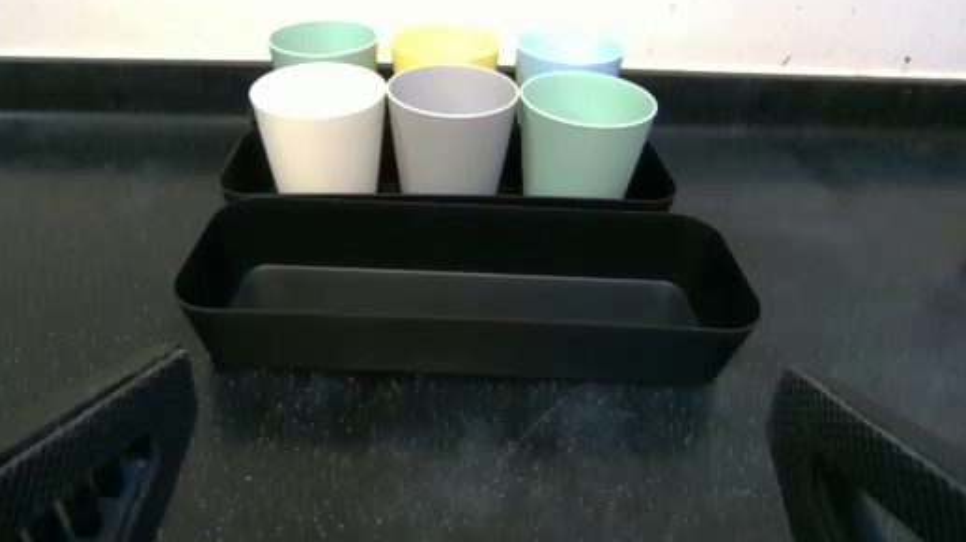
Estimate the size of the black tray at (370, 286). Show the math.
Physical size ~ 27.1 cm
Edges: (176, 279), (755, 301)
Size in the image = sqrt((755 - 176)**2 + (301 - 279)**2) = 579 px
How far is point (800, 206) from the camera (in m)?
0.43
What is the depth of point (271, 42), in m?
0.41
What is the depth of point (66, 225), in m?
0.38
